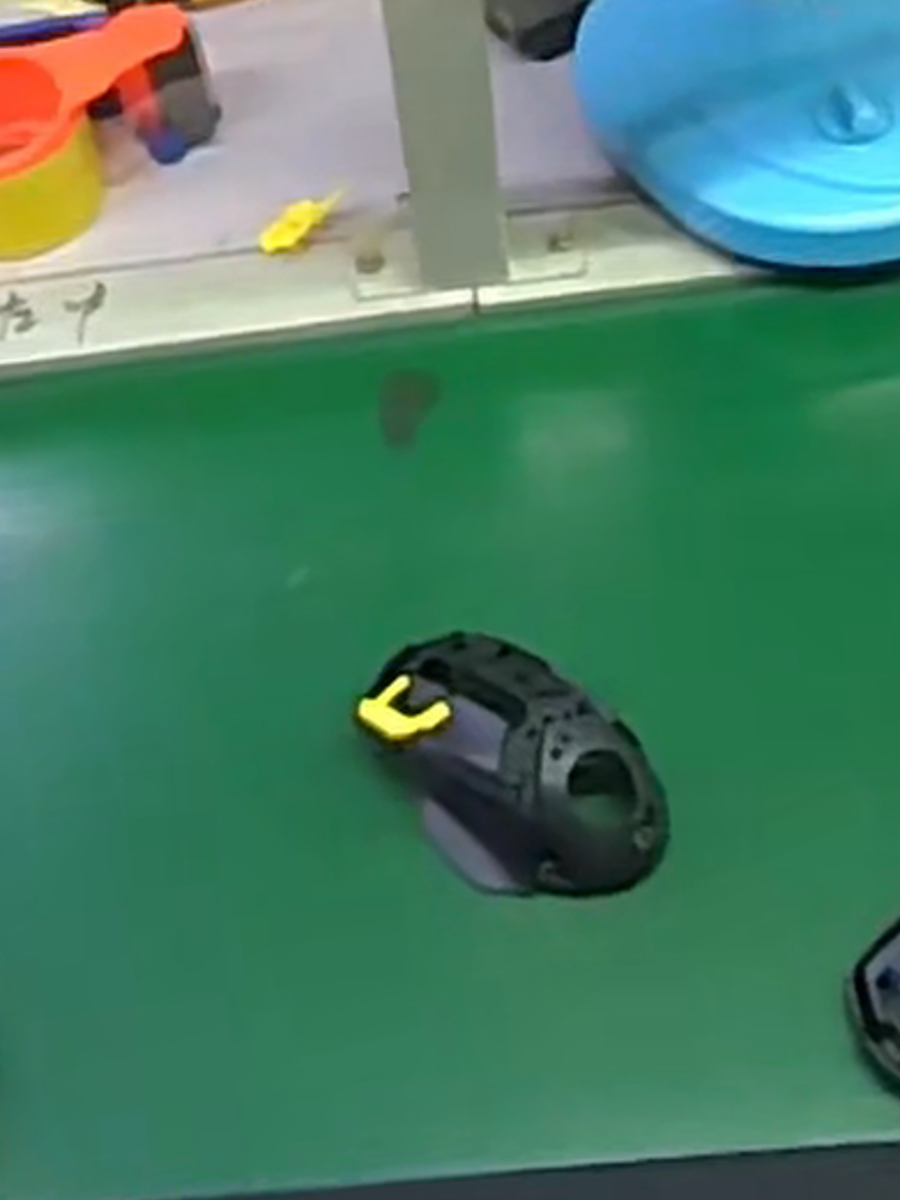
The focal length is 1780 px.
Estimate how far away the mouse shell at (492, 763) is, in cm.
61.2
